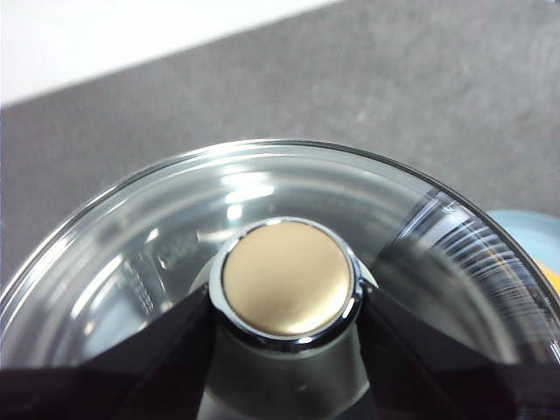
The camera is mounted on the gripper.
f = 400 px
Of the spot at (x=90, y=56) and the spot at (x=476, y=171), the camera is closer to the spot at (x=476, y=171).
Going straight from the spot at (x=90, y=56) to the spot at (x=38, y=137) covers 142 millimeters.
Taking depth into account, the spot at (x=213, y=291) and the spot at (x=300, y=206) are 109 millimeters apart.
